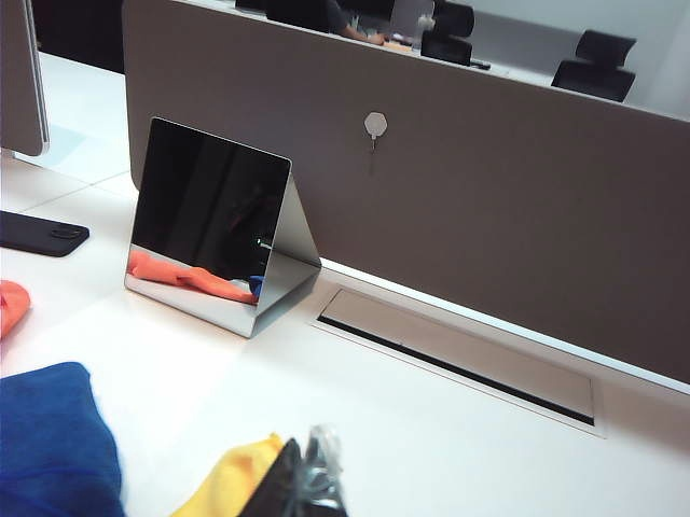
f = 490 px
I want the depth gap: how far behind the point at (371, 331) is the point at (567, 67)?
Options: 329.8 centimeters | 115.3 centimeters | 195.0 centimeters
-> 195.0 centimeters
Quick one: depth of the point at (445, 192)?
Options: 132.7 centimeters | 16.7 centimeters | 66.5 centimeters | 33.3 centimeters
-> 66.5 centimeters
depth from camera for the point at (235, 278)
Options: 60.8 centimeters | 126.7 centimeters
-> 60.8 centimeters
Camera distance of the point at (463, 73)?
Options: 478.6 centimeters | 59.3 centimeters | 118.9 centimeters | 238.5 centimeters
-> 59.3 centimeters
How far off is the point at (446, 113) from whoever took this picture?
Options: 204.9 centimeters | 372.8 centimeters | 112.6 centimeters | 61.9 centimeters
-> 61.9 centimeters
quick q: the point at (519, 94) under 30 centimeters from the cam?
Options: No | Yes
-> No
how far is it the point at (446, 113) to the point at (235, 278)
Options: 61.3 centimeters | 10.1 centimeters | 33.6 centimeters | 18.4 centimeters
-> 33.6 centimeters
